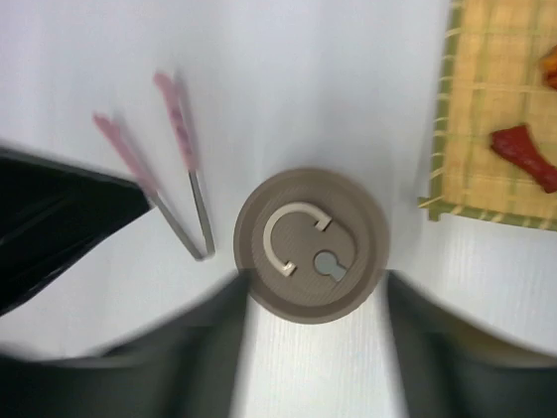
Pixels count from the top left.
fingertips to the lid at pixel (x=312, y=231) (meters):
0.137
